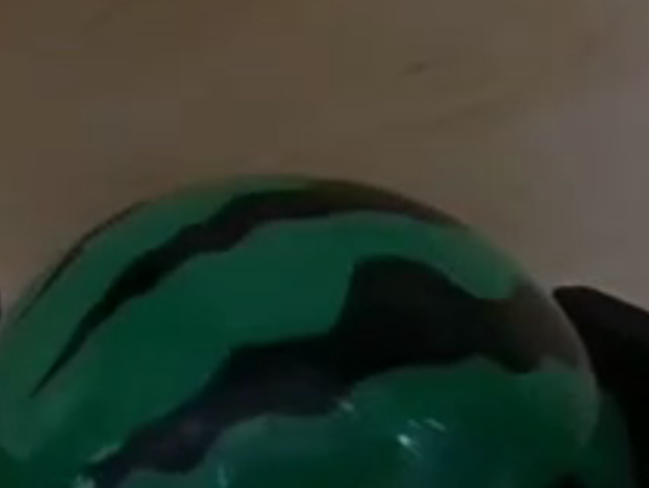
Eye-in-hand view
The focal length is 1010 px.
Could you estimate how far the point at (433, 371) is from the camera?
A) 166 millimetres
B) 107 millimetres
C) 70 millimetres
C
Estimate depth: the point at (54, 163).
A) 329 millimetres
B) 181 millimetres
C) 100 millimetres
C
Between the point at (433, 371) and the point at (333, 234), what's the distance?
12 millimetres
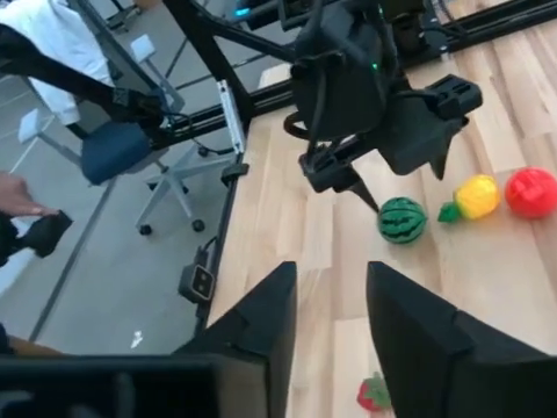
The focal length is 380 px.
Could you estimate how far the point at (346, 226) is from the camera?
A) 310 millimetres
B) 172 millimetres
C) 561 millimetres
C
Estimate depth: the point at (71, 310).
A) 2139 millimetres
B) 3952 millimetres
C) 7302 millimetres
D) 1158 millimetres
A
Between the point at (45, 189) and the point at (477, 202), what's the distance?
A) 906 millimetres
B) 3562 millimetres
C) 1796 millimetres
B
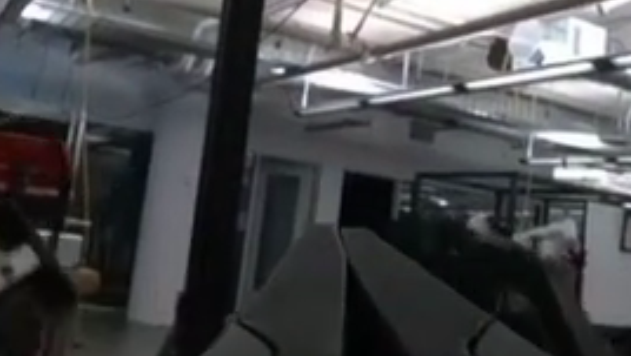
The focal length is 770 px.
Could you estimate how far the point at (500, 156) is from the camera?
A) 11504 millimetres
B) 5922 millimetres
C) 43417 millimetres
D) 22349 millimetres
B
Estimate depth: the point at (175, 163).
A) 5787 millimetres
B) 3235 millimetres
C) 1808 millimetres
A
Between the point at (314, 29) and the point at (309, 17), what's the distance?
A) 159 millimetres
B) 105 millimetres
A
